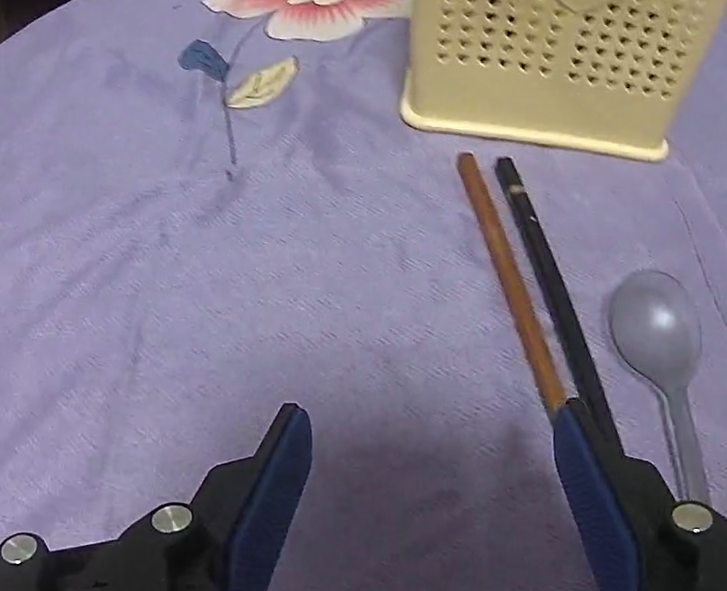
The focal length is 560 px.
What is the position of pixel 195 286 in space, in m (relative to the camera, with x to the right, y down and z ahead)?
(-0.059, -0.003, 0.188)

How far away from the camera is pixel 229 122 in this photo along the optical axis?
247 mm

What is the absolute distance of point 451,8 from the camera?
0.645 feet

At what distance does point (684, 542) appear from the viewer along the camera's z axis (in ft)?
0.215

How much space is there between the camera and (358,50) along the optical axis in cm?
28.9

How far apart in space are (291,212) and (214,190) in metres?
0.036

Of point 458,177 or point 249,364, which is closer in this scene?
point 249,364

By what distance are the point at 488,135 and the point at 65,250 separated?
0.190 meters

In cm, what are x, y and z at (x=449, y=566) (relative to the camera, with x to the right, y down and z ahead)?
(2.1, 7.1, 13.2)

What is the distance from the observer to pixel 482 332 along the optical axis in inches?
6.94

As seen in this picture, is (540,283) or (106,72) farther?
(106,72)

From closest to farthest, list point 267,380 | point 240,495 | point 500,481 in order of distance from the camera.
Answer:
point 240,495 < point 500,481 < point 267,380

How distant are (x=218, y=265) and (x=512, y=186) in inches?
4.65

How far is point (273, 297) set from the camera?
0.185 metres

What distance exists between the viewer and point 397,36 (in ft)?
0.989

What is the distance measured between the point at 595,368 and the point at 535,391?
2.2cm

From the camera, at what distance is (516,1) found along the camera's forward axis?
0.190 m
